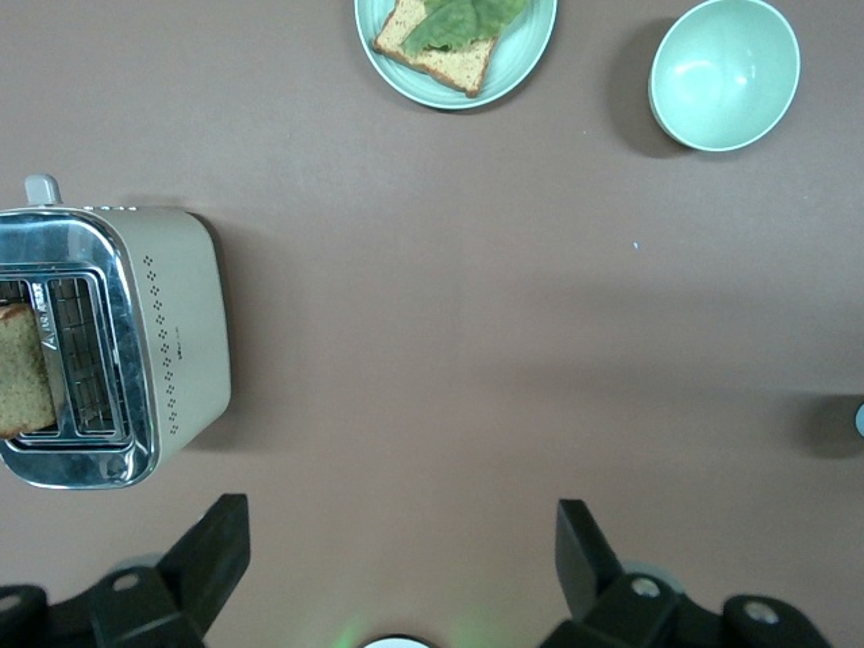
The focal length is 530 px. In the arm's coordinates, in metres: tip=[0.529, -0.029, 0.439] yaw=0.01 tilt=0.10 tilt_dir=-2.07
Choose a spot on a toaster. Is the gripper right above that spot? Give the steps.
Toaster: at (118, 282)
Where the gripper would land: (446, 315)
Error right in the image: about -0.267 m
Error up in the image: about 0.057 m
Image right, in the arm's axes = (cos(yaw), sin(yaw)) = (cos(0.01), sin(0.01)) = (1.000, 0.010)
Image up, in the arm's axes = (-sin(yaw), cos(yaw)) = (-0.010, 1.000)
Move = error right * image right + error up * image up = -0.267 * (1.000, 0.010) + 0.057 * (-0.010, 1.000) = (-0.268, 0.054) m
New position = tip + move = (0.529, -0.029) + (-0.268, 0.054) = (0.261, 0.025) m
Length of the move = sqrt((-0.268)^2 + 0.054^2) = 0.273 m
Lined up (within 0.02 m)? 0.273 >= 0.02, so no
